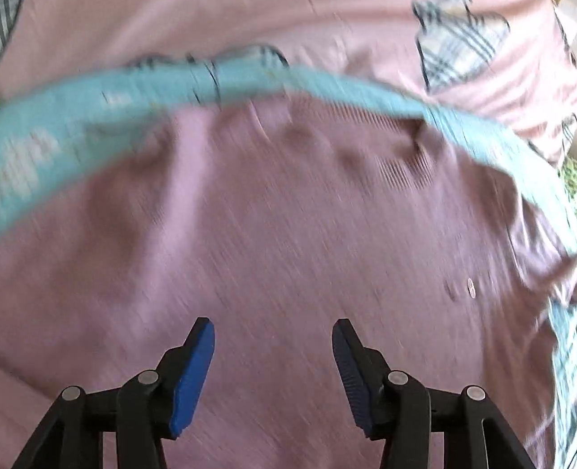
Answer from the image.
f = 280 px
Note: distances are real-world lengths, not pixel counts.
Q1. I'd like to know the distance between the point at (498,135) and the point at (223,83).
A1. About 0.473 m

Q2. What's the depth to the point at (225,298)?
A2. About 0.177 m

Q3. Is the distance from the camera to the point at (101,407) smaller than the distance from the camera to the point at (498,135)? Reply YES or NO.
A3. YES

